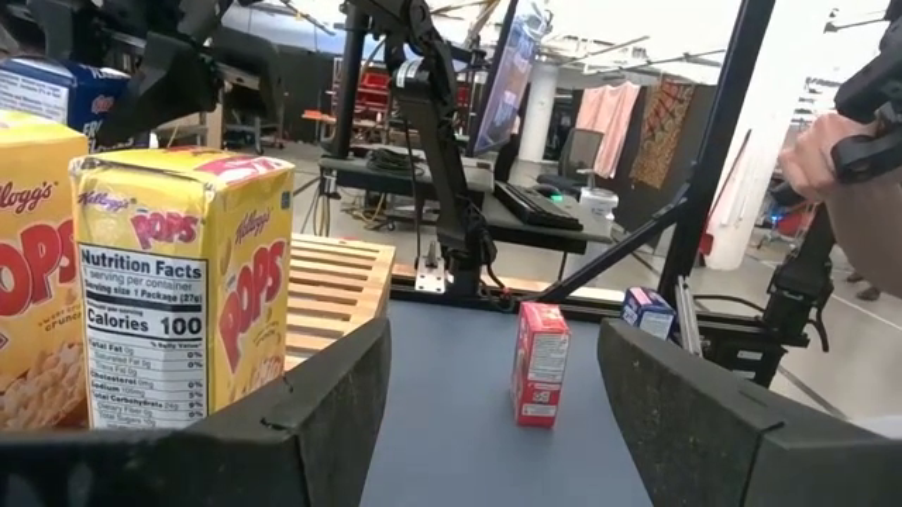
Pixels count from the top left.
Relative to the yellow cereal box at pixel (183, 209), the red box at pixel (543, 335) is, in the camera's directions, 163 millimeters to the right, 92 millimeters down and 341 millimeters forward.
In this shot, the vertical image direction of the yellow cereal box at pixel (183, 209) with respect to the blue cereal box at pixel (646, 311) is up.
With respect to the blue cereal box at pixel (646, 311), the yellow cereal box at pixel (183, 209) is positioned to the left in the frame.
